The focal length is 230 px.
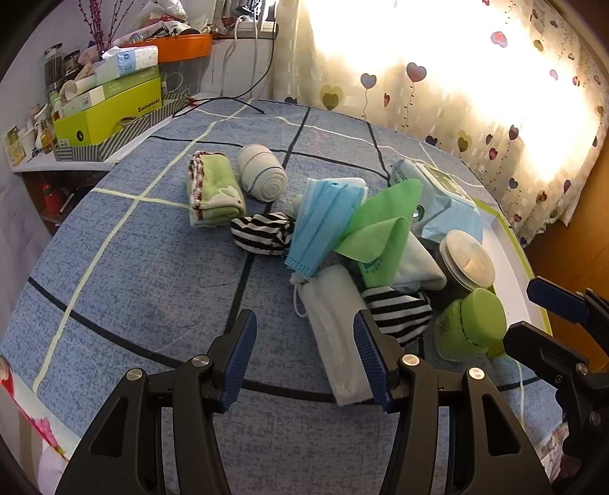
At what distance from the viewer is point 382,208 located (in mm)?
164

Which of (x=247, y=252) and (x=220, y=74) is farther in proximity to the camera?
(x=220, y=74)

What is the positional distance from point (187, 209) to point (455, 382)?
0.870ft

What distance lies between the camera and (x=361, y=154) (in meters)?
0.39

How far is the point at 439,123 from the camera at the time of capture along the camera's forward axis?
0.56 metres

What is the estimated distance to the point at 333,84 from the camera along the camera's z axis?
0.51 m

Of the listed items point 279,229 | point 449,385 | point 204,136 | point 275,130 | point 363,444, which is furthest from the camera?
point 275,130

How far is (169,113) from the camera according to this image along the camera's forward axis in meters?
0.42

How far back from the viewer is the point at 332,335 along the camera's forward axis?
158mm

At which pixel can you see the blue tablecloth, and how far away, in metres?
[145, 267], 0.179 metres

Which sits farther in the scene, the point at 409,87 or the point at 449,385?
the point at 409,87

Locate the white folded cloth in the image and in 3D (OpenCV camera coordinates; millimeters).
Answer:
[335, 328], at (23, 51, 160)

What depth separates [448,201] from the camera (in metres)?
0.23

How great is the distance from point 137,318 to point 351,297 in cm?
17.2

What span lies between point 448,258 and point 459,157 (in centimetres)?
70.4

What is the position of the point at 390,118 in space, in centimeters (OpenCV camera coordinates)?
(27.3, -42.8, 60.4)

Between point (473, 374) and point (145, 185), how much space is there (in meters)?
0.35

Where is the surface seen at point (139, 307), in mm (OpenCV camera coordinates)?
(-135, 43, 156)

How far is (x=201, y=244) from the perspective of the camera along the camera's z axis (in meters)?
0.21
